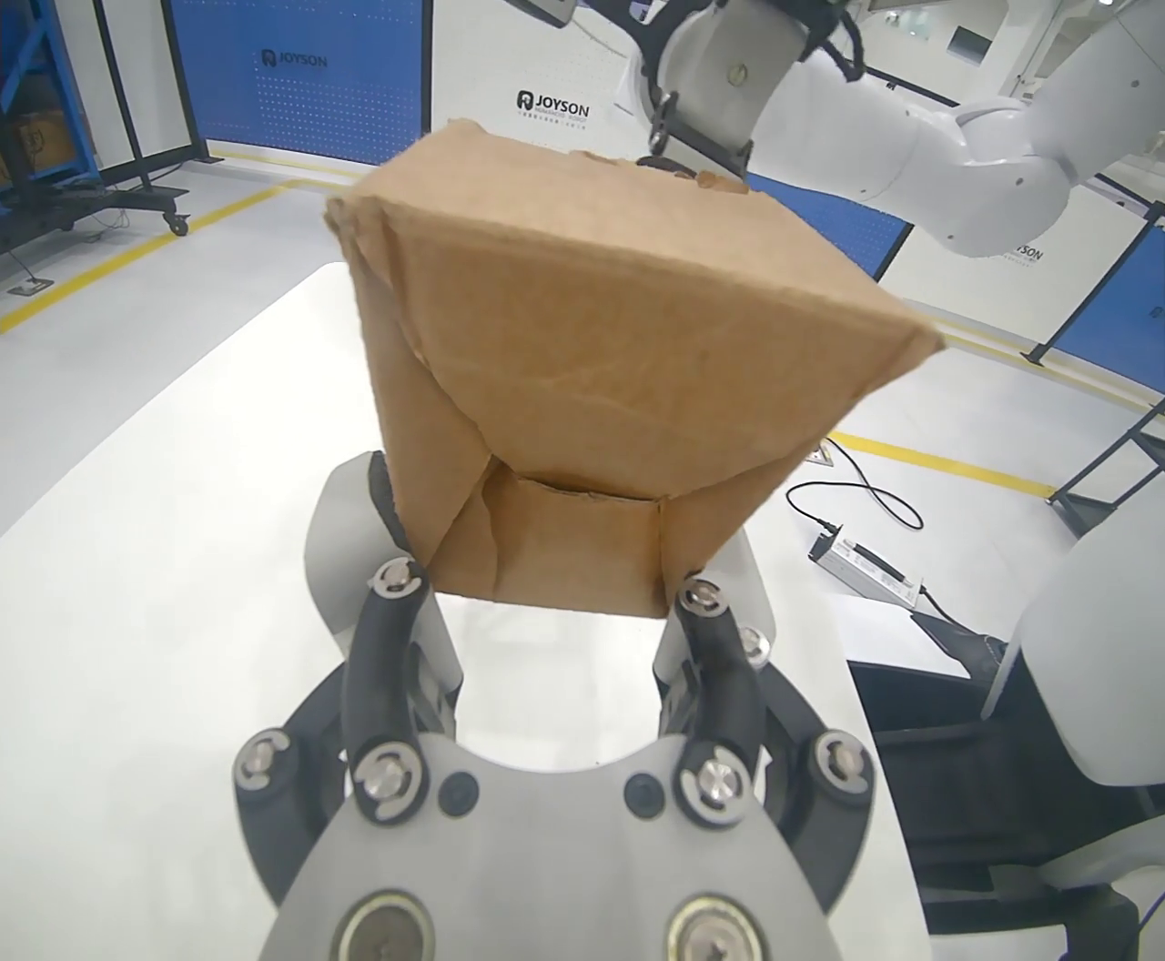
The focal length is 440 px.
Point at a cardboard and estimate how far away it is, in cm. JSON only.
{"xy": [604, 355], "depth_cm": 5.6}
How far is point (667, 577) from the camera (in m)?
0.101
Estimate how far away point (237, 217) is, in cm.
205.1
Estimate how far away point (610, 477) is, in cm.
7.5
